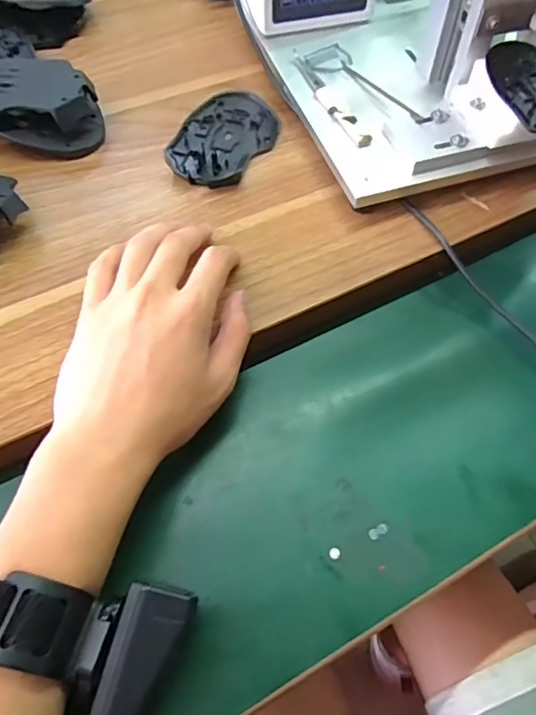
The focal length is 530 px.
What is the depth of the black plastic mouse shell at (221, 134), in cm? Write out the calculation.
Opposite edges: (261, 99), (182, 180)
Actual size ≈ 9.1 cm
Size in pixels = sqrt((261 - 182)^2 + (180 - 99)^2) = 113 px
Depth = focal length * actual size / size in pixels = 530 * 9.1 / 113 = 42.7 cm
